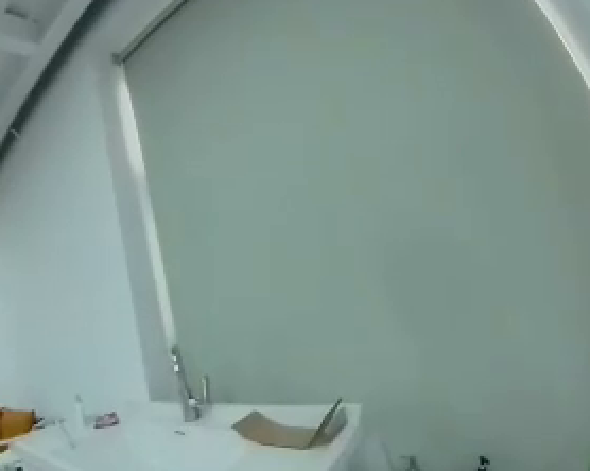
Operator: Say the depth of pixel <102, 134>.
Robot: The depth is 1.288 metres.
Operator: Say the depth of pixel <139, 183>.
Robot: The depth is 1.374 metres.
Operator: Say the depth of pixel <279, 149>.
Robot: The depth is 1.156 metres.
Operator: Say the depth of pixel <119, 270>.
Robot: The depth is 1.156 metres.
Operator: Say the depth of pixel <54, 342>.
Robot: The depth is 1.325 metres.
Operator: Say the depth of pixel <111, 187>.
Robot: The depth is 1.225 metres.
